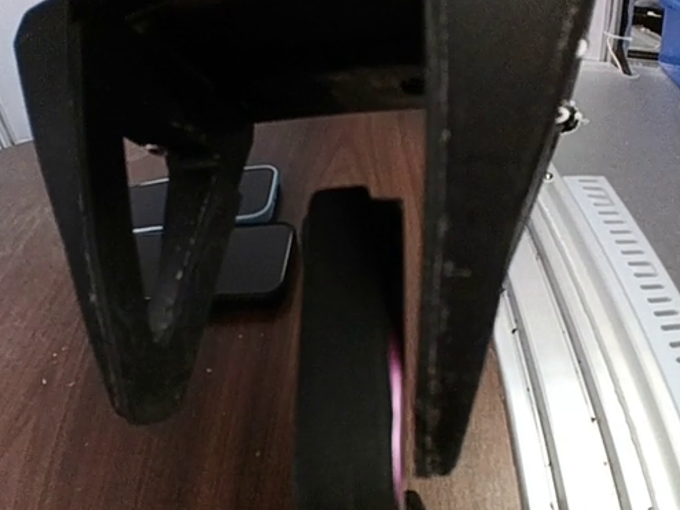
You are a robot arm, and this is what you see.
- 3D distance between the surface at (175, 498) and the surface at (598, 360): 0.223 m
- direct distance the surface at (160, 413)–the surface at (471, 145): 0.073 m
- the surface at (175, 498) camera distance: 0.187 m
- camera depth of the surface at (555, 268): 0.267 m
- farther item, the surface at (81, 200) vs the surface at (88, 439): The surface at (88, 439)
- the surface at (471, 145) compared to the surface at (160, 413), nearer: The surface at (471, 145)
- range to the surface at (598, 360): 0.212 m
- measured distance the surface at (88, 439) to the surface at (81, 200): 0.209 m
